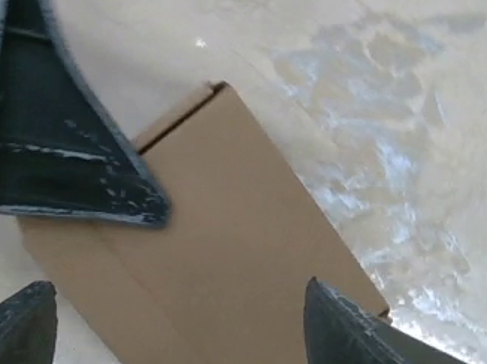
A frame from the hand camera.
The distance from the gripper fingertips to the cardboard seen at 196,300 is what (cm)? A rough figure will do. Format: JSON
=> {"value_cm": 10}
